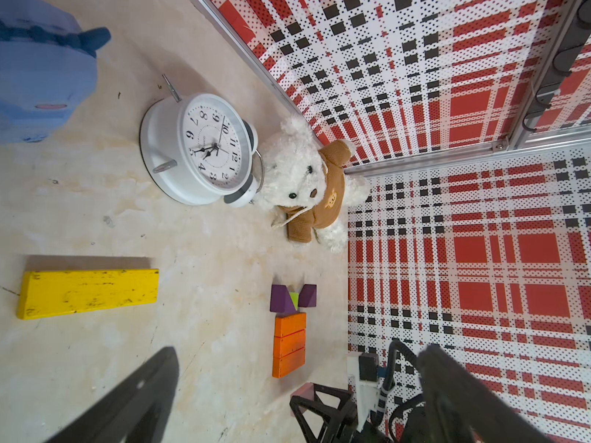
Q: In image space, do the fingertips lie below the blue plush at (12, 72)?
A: yes
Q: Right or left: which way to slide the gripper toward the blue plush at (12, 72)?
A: left
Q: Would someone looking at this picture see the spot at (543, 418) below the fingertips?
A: yes
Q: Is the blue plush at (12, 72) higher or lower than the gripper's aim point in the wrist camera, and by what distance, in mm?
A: up: 93 mm
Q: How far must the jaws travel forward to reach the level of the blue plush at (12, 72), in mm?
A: 67 mm
